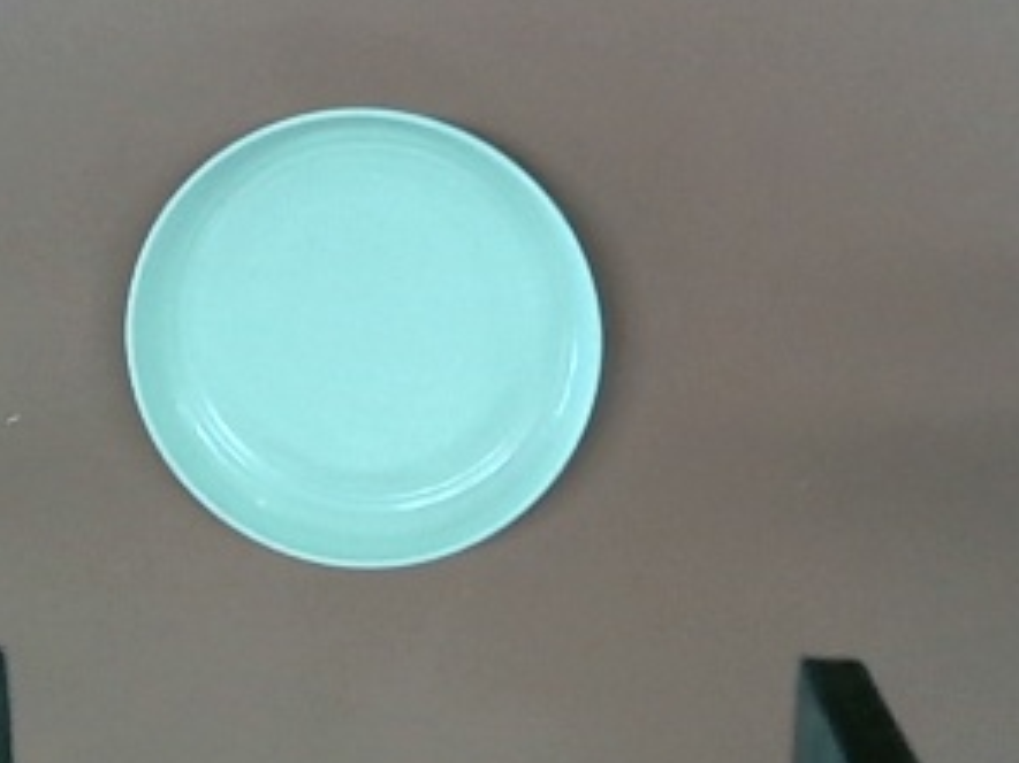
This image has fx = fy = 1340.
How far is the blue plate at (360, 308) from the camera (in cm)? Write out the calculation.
Actual size ≈ 19.9 cm
Edge pixels: (126, 340), (599, 340)
Size in pixels = 599 − 126 = 473 px
Distance from the camera = focal length × actual size / size in pixels = 1340 × 19.9 / 473 = 56.4 cm
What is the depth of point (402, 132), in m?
0.552
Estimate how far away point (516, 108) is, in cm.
56.4
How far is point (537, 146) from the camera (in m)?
0.566
